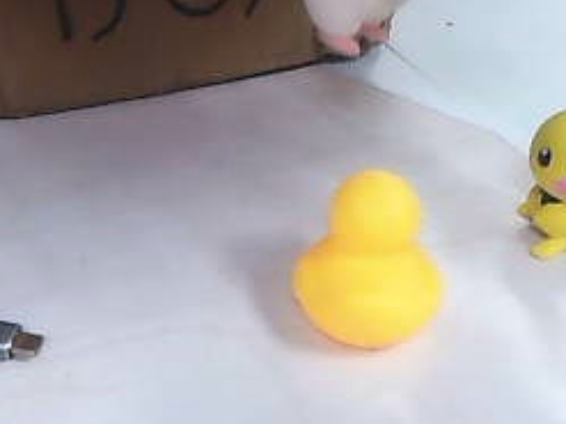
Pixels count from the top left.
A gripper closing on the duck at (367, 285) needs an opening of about 0.04 m.
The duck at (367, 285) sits 0.30 m from the camera.
